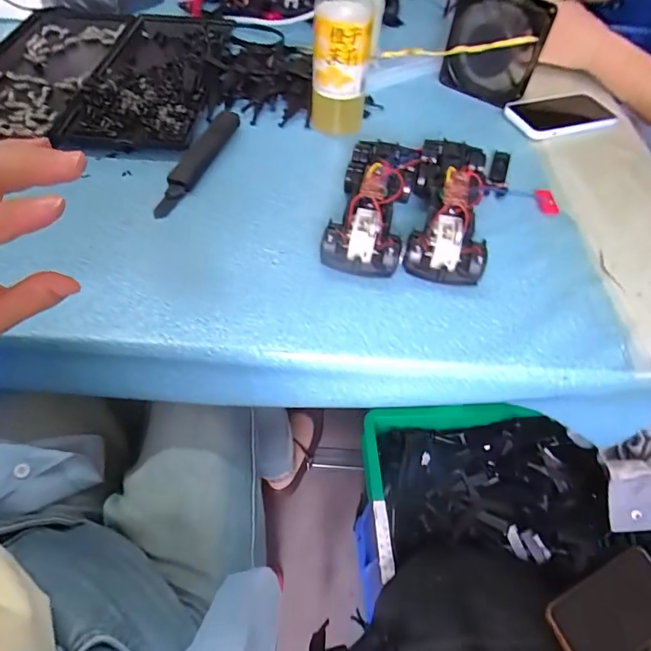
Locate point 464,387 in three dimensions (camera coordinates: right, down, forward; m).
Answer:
(0.125, 0.056, 0.385)

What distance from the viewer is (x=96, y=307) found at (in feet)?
1.219

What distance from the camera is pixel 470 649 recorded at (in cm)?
43.8

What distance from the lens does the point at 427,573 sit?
49.6cm

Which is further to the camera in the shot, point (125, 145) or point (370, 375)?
point (125, 145)

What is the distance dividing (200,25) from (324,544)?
1024 mm

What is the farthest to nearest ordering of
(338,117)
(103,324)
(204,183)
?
1. (338,117)
2. (204,183)
3. (103,324)

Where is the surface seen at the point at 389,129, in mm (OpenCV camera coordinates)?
(91, -277, 603)

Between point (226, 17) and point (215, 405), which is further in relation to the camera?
point (226, 17)

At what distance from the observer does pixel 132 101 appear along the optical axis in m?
0.535

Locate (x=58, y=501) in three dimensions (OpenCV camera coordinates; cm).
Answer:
(-26.4, 17.4, 42.2)

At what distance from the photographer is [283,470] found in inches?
30.77

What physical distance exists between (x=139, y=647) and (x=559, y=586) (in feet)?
1.589

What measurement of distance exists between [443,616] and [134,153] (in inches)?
24.56

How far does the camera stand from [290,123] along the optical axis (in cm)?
56.9

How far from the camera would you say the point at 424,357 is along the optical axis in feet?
1.190

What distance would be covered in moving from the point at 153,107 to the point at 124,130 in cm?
4.8

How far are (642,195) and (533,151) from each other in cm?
13.9

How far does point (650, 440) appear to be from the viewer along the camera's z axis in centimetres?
57.6

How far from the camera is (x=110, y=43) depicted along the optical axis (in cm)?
68.0

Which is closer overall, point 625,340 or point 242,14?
point 625,340

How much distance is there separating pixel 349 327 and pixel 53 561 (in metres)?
0.281

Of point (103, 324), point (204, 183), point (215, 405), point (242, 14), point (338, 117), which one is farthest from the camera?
point (242, 14)
